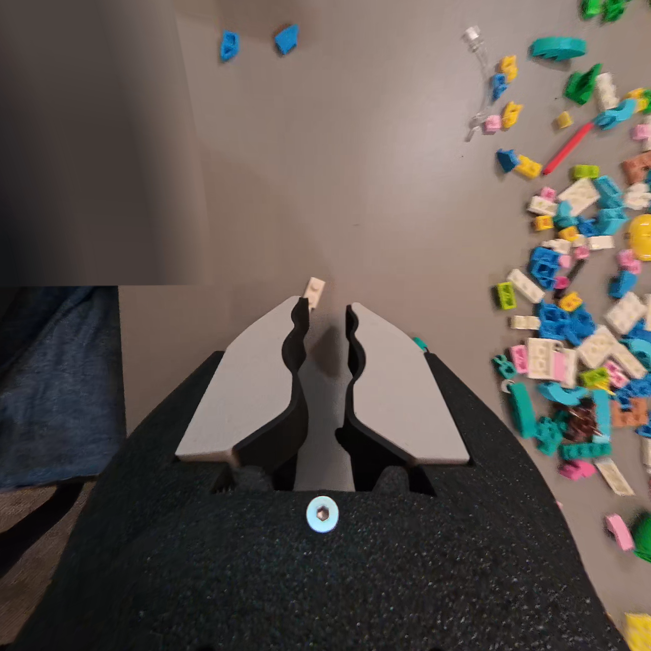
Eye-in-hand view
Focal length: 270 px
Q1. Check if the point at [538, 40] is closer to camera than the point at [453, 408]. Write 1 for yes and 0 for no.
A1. 0

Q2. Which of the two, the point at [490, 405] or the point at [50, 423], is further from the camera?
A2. The point at [50, 423].

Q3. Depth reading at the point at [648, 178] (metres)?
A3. 0.182m.

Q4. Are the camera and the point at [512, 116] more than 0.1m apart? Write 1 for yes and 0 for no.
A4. 1

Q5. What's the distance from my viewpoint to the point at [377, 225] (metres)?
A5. 0.161m.

